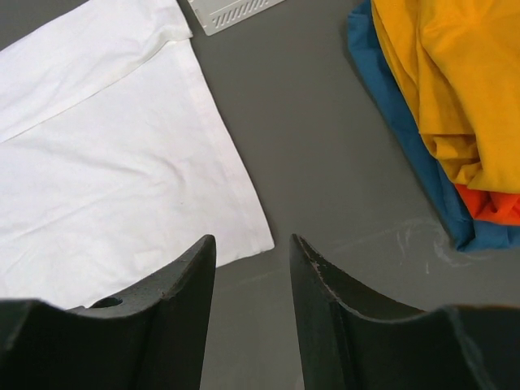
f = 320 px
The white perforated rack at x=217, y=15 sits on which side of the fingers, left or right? For the white perforated rack at x=217, y=15, it's left.
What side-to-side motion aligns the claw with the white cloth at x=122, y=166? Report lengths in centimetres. That's 14.3 cm left.
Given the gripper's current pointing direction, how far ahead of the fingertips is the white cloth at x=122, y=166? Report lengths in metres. 0.164 m more.
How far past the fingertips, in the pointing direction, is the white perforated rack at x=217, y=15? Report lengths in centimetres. Estimated 26.9 cm.
